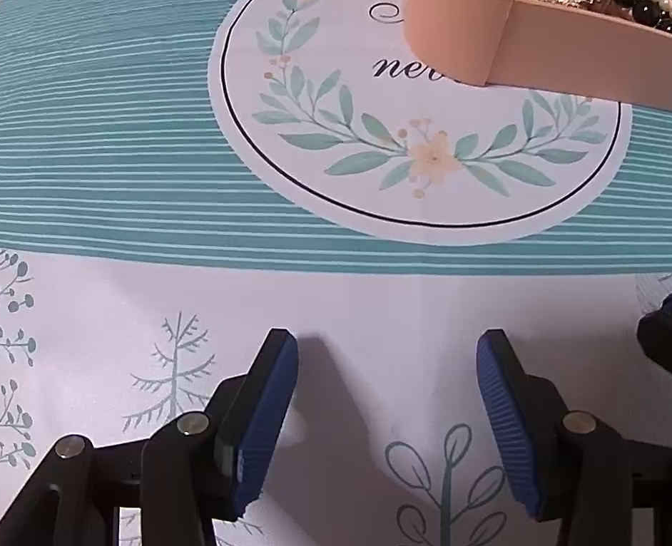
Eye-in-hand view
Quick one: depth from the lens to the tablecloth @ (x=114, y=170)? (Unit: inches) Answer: 6.5 in
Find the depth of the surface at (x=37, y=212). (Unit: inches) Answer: 6.3 in
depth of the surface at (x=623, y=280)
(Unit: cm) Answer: 13.9 cm
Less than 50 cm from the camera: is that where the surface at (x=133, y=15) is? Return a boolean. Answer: True
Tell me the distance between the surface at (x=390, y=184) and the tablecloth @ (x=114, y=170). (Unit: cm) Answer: 11.5 cm
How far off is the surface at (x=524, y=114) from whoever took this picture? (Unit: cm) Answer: 16.5 cm
